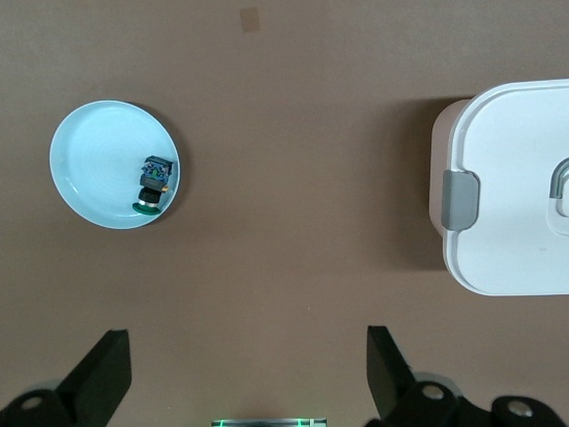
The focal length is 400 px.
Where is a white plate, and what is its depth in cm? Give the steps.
Position in the image: (103, 141)
Opposite edges: (71, 207), (158, 121)
Apparent span = sqrt((158 - 71)^2 + (207 - 121)^2) = 122 px
True span: about 18.5 cm
Distance = focal length * true span / apparent span = 400 * 18.5 / 122 = 60.7 cm
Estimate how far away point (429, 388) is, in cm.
10.4
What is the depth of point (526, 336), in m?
0.631
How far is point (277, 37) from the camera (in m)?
0.533
